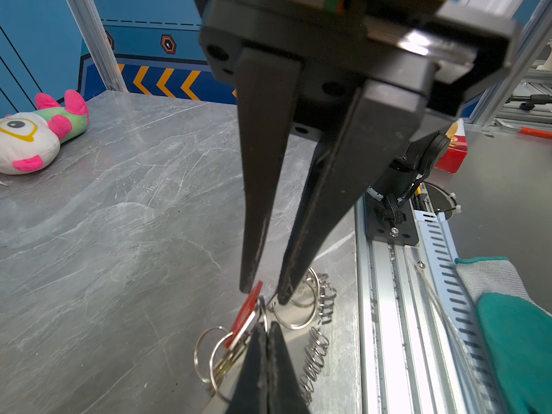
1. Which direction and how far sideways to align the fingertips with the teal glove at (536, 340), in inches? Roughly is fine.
Right by 11 in.
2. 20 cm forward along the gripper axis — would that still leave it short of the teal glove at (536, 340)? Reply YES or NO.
NO.
